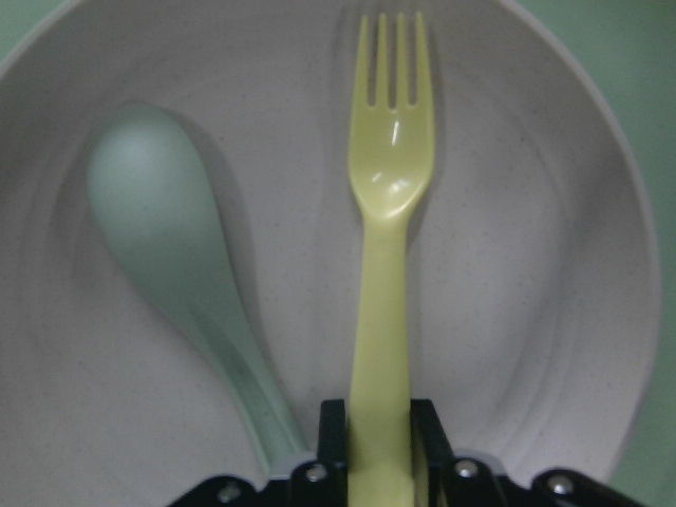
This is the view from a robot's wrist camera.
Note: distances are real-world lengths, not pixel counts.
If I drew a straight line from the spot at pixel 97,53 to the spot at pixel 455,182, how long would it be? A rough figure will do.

12 cm.

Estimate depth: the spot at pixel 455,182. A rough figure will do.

17 cm.

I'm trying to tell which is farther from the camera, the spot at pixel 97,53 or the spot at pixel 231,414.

The spot at pixel 231,414.

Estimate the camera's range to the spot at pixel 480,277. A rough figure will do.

17 cm.

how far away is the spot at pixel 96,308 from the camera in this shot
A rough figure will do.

16 cm.

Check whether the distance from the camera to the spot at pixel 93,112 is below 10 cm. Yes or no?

No.

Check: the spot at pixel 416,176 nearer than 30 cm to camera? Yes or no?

Yes.

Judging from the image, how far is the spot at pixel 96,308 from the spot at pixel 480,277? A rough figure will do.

13 cm.

